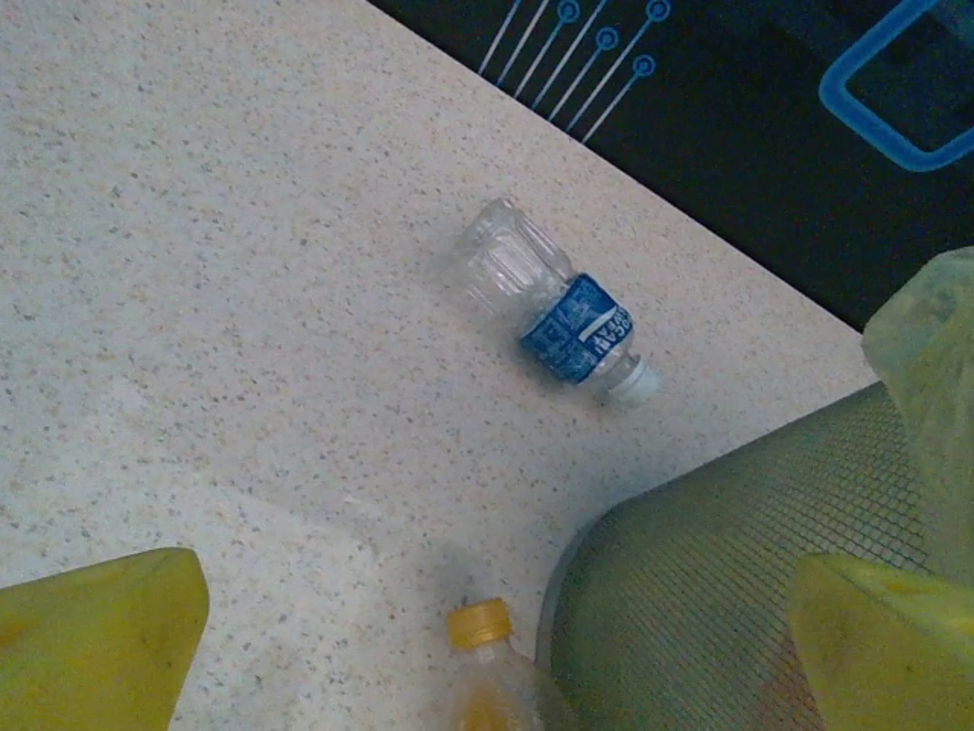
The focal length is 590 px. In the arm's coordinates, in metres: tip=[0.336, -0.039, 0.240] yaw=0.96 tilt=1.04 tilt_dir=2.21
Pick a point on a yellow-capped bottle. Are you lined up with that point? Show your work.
Yellow-capped bottle: pixel (484, 672)
Going straight down, the gripper lands at: (266, 641)
Gap right in the image ≈ 0.096 m
Gap up in the image ≈ -0.012 m
Image right, in the arm's axes = (cos(yaw), sin(yaw)) = (cos(0.96), sin(0.96)) = (0.574, 0.819)
Image up, in the arm's axes = (-sin(yaw), cos(yaw)) = (-0.819, 0.574)
Move = gap right × image right + gap up × image up = 0.096 × (0.574, 0.819) + (-0.012) × (-0.819, 0.574) = (0.065, 0.072) m
Target = tip + move = (0.336, -0.039) + (0.065, 0.072) = (0.401, 0.033) m
Distance to move = √(0.065² + 0.072²) = 0.097 m
Lined up (within 0.02 m)? 0.097 ≥ 0.02, so no
